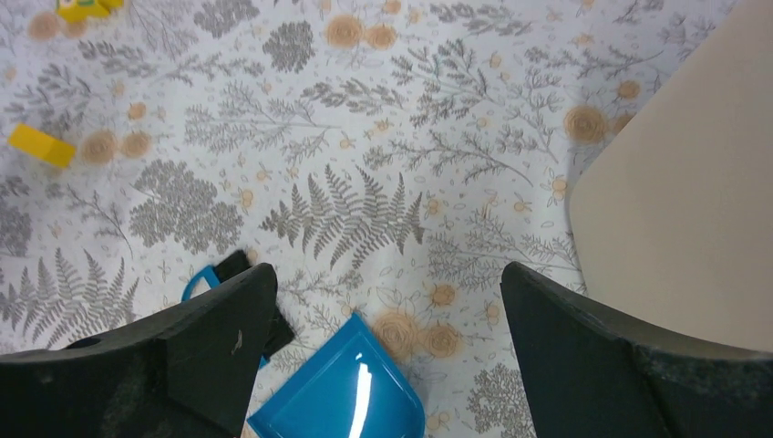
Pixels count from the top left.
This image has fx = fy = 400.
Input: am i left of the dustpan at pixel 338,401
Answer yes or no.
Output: No.
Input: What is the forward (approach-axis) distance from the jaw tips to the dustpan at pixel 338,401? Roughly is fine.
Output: 2 cm.
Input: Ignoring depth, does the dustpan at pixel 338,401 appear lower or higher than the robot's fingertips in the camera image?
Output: Lower.
